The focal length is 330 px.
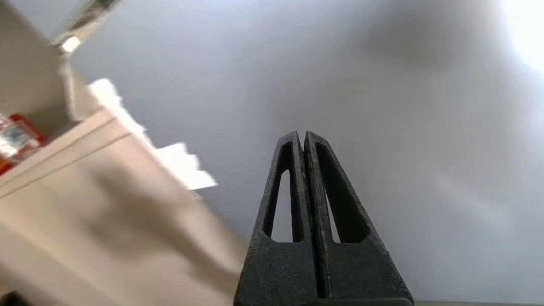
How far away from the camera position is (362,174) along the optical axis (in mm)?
284

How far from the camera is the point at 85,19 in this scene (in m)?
0.29

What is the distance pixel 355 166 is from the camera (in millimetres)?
281

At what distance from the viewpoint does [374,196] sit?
0.29 meters
